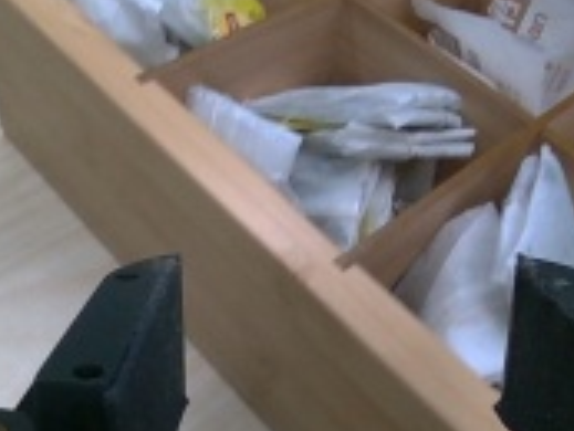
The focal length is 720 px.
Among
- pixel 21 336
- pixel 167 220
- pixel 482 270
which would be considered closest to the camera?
pixel 482 270

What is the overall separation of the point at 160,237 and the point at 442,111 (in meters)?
0.081

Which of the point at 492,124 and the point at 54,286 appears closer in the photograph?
the point at 492,124

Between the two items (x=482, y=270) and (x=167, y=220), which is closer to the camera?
(x=482, y=270)

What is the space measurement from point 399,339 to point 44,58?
12.4 centimetres

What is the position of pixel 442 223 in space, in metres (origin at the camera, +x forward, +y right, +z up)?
(0.174, 0.037, -0.002)

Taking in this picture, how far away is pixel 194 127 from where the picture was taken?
0.560 feet

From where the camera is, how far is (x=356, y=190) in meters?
0.183

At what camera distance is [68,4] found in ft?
0.643

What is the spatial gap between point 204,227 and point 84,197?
0.073 m

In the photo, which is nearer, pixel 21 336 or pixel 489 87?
pixel 489 87

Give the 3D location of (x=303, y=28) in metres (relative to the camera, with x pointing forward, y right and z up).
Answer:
(0.209, 0.005, 0.053)

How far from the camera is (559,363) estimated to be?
87 mm

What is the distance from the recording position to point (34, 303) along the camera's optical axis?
0.222m

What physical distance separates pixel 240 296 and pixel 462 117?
77 millimetres

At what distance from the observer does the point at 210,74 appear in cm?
19.3

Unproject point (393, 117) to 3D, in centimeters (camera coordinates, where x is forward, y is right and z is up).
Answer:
(17.0, 2.5, 2.2)

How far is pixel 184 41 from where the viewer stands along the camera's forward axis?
20.9cm

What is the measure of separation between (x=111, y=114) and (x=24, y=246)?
0.256 feet

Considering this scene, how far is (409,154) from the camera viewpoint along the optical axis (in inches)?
7.16

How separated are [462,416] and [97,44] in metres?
0.127

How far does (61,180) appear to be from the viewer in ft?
0.787

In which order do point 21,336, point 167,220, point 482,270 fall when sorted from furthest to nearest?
point 21,336, point 167,220, point 482,270
